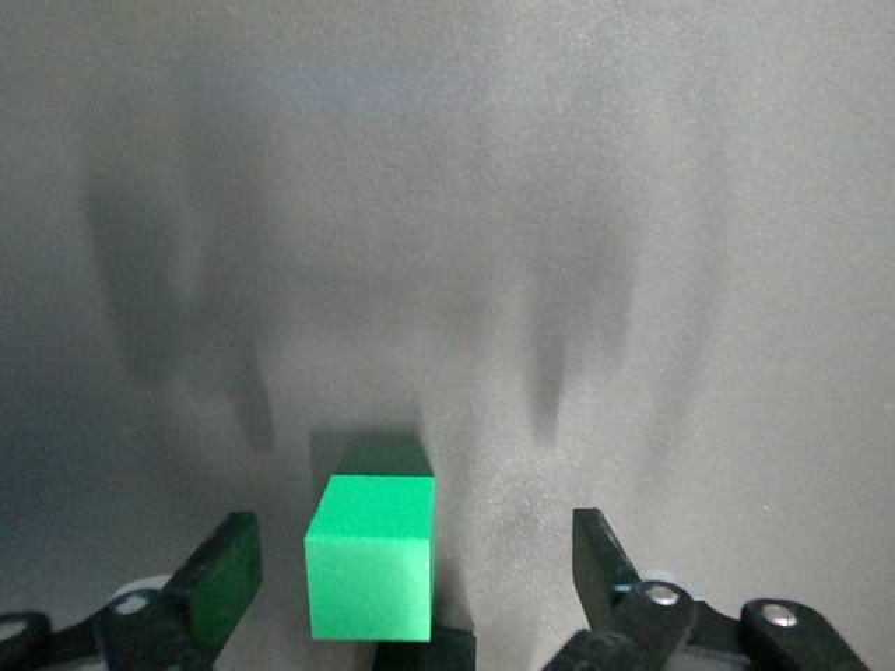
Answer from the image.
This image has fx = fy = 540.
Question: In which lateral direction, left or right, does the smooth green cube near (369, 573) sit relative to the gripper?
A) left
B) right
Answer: A)

